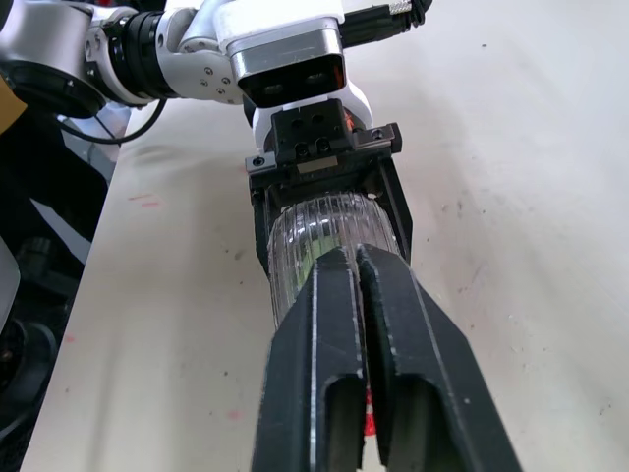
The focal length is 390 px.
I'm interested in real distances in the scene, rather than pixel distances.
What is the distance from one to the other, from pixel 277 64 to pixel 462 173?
169mm

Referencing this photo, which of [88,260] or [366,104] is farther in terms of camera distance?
[88,260]

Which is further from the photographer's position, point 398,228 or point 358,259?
point 398,228

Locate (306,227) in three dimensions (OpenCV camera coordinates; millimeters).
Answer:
(-4, -3, 141)

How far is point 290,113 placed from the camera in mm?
181

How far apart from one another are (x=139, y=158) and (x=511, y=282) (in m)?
0.311

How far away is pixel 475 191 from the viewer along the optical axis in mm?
244

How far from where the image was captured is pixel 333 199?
0.144m

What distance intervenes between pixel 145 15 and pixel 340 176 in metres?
0.194

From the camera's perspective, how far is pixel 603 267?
20.0 centimetres

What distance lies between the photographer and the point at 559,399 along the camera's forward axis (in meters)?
0.171

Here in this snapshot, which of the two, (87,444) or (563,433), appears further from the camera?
(87,444)

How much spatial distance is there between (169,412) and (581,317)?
219 millimetres

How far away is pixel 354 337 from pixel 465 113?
0.269 metres

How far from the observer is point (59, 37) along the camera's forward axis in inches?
10.70

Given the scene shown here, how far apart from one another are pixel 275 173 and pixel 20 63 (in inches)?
9.05

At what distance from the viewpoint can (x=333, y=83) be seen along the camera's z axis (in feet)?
0.462

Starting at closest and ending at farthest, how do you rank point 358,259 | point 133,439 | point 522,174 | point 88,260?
point 358,259, point 133,439, point 522,174, point 88,260

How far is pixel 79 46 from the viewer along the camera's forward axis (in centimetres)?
27.8

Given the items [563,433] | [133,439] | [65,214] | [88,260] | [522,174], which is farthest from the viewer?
[65,214]

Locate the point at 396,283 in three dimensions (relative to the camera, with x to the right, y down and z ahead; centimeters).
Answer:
(1.5, 0.9, 7.2)

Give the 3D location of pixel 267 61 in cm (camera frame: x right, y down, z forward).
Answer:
(-1.6, -5.8, 12.8)

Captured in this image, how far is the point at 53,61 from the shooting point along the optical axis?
270 millimetres
